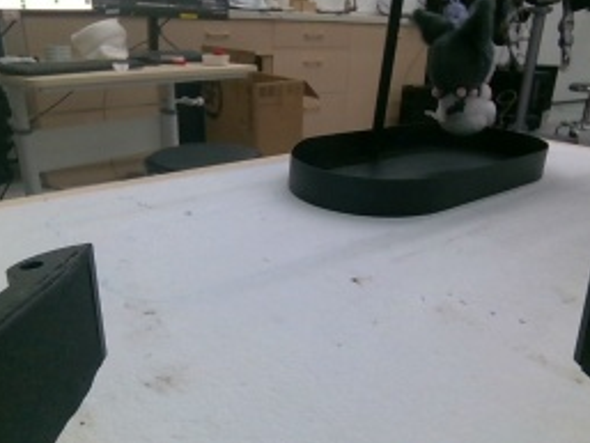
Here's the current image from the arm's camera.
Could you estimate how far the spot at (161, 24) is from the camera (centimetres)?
213.6 cm.
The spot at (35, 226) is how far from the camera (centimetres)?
35.4 cm.
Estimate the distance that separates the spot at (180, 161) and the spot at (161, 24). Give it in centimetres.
112.6 cm.
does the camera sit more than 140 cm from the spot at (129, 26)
Yes.
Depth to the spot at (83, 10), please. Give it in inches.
65.0 in.
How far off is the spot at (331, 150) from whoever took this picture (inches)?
20.4 in.
